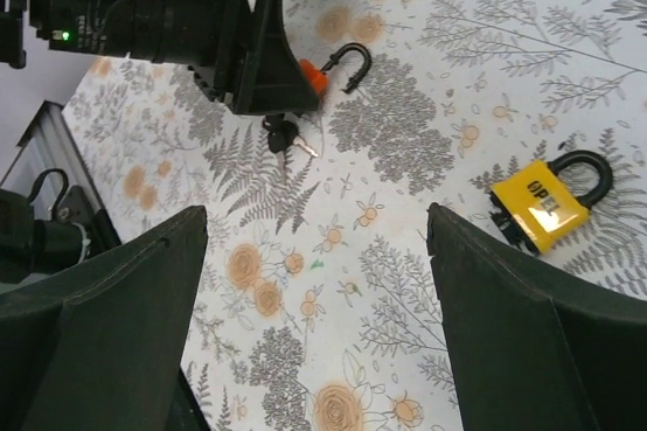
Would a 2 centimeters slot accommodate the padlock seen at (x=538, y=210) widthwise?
No.
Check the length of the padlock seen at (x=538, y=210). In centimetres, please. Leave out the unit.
7.2
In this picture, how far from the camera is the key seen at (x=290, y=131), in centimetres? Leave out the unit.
41.6
